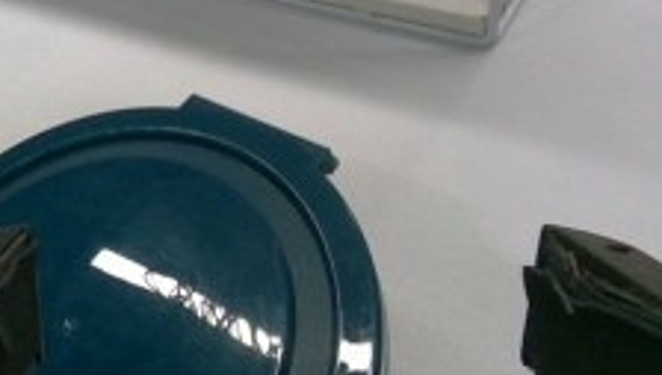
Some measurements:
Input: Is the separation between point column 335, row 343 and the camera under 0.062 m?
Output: Nope
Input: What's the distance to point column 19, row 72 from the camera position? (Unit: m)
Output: 0.323 m
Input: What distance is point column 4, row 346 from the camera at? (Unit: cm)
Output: 7.7 cm
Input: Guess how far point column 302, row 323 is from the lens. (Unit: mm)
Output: 145 mm
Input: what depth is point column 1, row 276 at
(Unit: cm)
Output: 7.9 cm
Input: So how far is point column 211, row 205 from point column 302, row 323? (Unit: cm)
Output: 4.2 cm
